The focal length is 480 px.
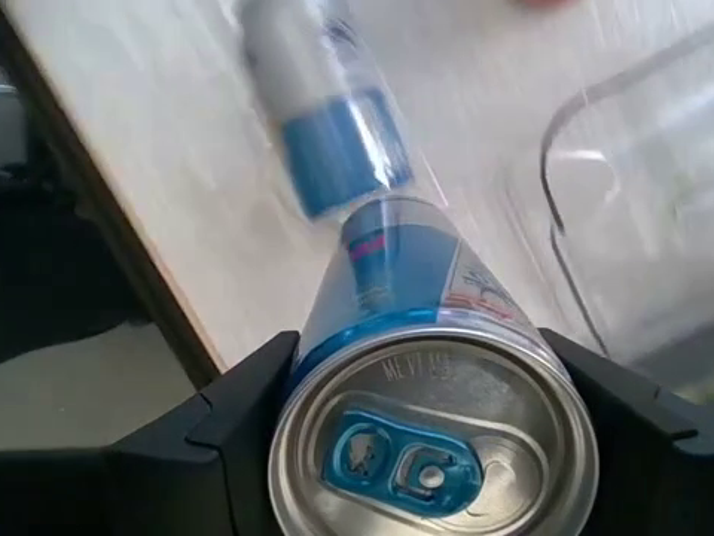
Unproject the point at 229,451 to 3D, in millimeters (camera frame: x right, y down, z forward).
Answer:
(-17, 24, 63)

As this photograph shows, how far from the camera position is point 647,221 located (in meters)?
0.310

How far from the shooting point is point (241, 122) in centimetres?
31.4

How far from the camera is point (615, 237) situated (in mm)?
313

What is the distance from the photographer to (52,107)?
0.319 metres

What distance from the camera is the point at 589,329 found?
1.065 ft

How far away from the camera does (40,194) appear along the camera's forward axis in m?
0.435

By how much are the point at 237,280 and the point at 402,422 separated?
28.0 cm

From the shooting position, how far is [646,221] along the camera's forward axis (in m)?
0.310

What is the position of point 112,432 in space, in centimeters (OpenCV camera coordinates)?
(-62.6, 42.1, 124.0)

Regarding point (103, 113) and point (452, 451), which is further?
point (103, 113)

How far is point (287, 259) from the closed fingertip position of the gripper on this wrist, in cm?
22.8

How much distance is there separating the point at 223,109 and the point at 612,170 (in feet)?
0.830

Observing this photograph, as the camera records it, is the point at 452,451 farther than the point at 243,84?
No

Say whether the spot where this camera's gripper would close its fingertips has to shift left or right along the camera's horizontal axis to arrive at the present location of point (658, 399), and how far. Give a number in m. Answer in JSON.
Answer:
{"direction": "right", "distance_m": 0.032}

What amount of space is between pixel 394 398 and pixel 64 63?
0.348 metres

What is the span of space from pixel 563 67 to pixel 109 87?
28.9cm

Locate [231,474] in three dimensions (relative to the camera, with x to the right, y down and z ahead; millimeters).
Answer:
(-17, 27, 64)

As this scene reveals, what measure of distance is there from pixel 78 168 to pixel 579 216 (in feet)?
1.095

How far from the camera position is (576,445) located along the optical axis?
7.6 centimetres

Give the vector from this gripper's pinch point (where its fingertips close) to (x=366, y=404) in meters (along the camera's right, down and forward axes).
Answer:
(-0.012, 0.000, -0.042)

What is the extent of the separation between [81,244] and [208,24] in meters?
0.279

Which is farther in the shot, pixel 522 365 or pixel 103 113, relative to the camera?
pixel 103 113

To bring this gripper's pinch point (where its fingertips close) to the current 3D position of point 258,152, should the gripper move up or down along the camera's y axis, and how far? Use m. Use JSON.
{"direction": "up", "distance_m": 0.094}

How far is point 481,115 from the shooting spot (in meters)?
0.304
